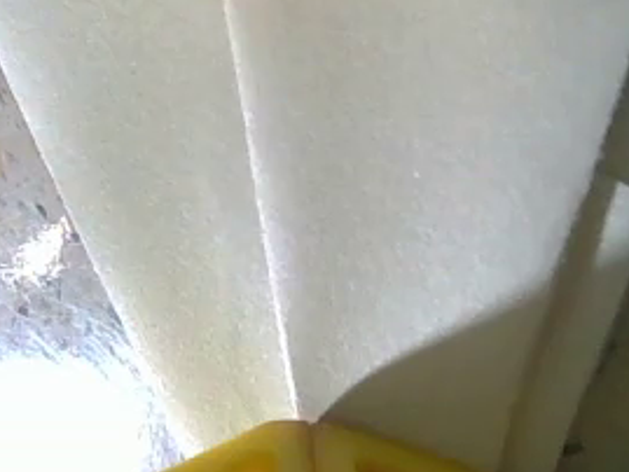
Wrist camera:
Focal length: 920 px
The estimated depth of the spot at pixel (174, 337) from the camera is 10.6 centimetres.
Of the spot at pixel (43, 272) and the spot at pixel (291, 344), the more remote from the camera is the spot at pixel (43, 272).
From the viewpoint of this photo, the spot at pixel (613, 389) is 7.0 centimetres away.
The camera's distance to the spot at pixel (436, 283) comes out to 7.6 centimetres.
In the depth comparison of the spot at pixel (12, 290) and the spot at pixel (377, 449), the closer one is the spot at pixel (377, 449).
